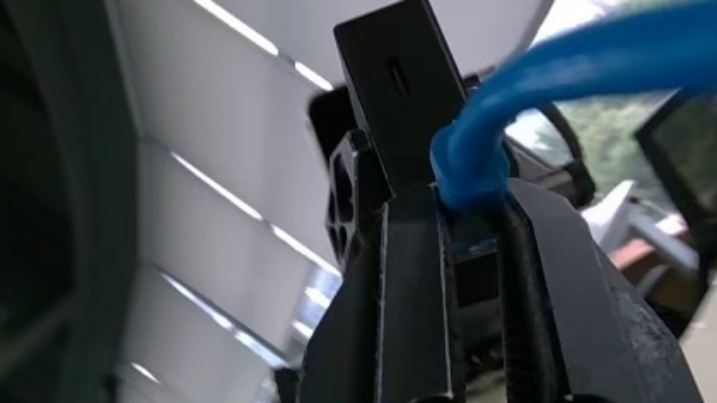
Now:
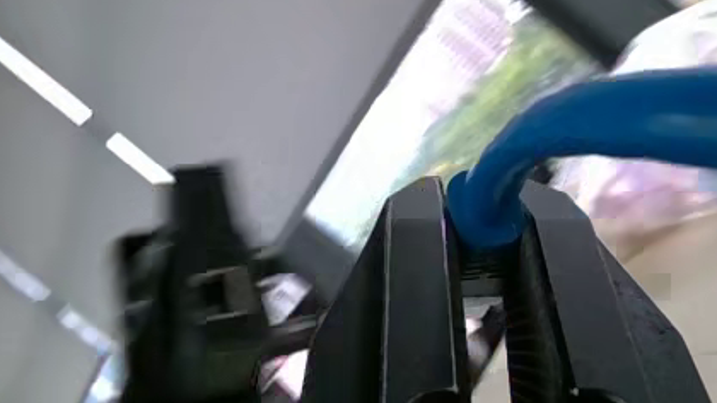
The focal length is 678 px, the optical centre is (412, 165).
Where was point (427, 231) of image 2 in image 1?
on the gripper
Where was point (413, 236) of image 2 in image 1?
on the gripper
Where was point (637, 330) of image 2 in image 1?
on the gripper
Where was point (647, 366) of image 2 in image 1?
on the gripper
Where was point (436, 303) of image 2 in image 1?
on the gripper
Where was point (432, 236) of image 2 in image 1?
on the gripper
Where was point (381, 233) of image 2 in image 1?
on the gripper
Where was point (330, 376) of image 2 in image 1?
on the gripper
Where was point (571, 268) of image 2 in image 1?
on the gripper
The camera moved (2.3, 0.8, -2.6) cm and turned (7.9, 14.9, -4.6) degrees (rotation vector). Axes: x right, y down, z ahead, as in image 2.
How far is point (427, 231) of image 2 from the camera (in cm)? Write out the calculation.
Match in image 1: it moves with the camera, so can't triangulate
Depth ≈ 7.8 cm
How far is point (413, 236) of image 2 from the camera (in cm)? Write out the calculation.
Match in image 1: it moves with the camera, so can't triangulate
Depth ≈ 7.7 cm
